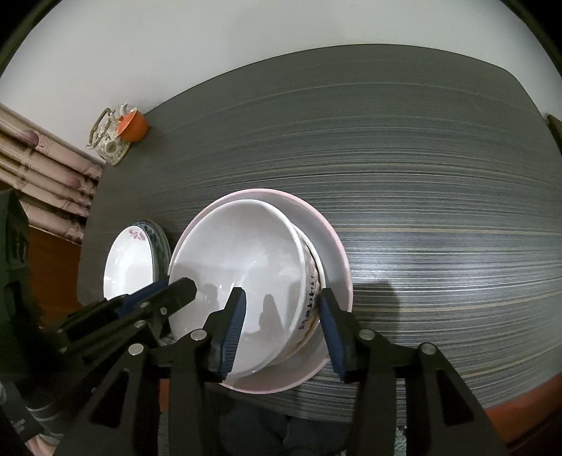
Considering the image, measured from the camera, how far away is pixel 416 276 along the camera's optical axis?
0.17 m

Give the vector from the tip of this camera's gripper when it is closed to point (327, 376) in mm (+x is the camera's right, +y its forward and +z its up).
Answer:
(45, 48, -101)

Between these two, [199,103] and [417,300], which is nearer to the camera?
[417,300]

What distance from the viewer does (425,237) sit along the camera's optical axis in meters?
0.18

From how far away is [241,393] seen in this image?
7.89 inches

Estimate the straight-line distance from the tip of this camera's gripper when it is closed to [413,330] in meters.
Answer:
0.14

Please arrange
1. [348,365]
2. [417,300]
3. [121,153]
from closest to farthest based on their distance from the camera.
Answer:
1. [348,365]
2. [417,300]
3. [121,153]

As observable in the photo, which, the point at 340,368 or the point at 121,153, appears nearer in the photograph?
the point at 340,368

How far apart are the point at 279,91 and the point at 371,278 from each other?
11.91 inches

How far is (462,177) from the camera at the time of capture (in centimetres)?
17.0

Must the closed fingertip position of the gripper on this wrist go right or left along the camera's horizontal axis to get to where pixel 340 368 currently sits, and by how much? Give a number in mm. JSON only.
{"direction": "right", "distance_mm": 22}

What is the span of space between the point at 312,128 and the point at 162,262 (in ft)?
0.82

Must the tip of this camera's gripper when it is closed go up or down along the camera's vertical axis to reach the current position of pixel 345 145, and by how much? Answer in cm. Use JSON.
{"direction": "up", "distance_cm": 14.2}

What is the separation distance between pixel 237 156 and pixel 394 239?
224mm

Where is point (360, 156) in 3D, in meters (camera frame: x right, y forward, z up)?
(0.089, 0.220, 0.090)

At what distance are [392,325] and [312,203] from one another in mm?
148

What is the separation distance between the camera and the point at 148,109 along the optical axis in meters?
0.47

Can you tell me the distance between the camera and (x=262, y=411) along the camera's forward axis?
0.613ft

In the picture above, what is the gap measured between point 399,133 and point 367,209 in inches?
4.29

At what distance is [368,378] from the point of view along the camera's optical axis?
0.05m

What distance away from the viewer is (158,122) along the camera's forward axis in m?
0.42

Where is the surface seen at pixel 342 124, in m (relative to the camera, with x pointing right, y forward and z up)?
(0.078, 0.237, 0.140)

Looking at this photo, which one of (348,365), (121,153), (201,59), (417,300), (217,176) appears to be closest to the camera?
(348,365)

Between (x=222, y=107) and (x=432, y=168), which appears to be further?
(x=222, y=107)

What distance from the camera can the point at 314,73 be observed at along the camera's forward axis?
278 mm

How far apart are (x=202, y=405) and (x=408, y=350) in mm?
76

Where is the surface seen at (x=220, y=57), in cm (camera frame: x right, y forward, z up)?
(-12.8, 32.8, 38.1)
